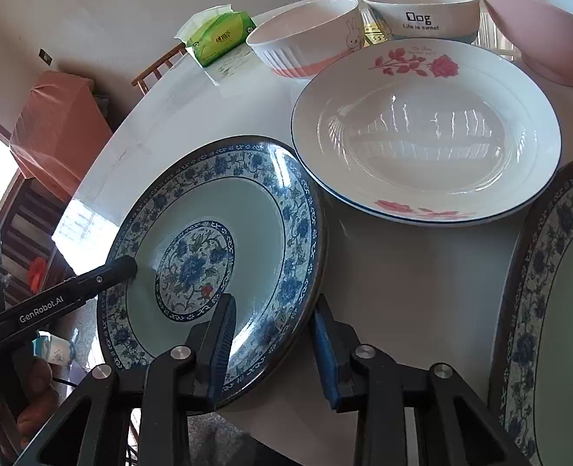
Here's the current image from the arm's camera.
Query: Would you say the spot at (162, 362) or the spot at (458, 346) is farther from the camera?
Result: the spot at (458, 346)
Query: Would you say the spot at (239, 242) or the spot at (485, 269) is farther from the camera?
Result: the spot at (239, 242)
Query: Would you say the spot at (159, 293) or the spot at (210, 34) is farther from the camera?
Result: the spot at (210, 34)
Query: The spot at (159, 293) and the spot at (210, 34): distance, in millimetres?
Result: 464 millimetres
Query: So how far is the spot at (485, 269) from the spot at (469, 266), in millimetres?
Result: 9 millimetres
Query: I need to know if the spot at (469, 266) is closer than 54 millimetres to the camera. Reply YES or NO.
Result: NO
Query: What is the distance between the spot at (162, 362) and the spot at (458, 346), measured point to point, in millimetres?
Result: 117 millimetres
